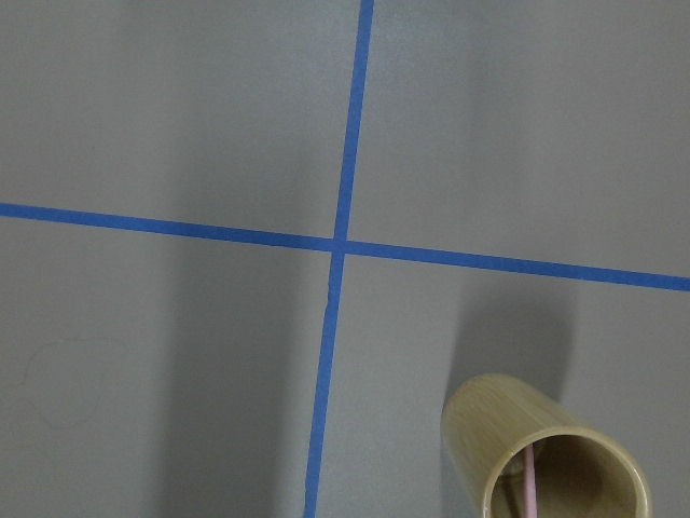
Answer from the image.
Estimate how far from the lens the spot at pixel (638, 322) is. Tell me briefly. -> Roughly 0.369 m from the viewpoint.
Find the depth of the spot at pixel (423, 163). Answer in a sentence. -> It's 0.375 m away.
does the spot at pixel (226, 63) sit further than 0.8 m away from the lens
Reply YES or NO. -> NO
Give me the range from the camera to the spot at pixel (162, 73). Tell me briefly. -> Estimated at 0.380 m.
How much distance separates the camera from the spot at pixel (234, 261)? Tell me briefly. -> Estimated at 0.378 m.
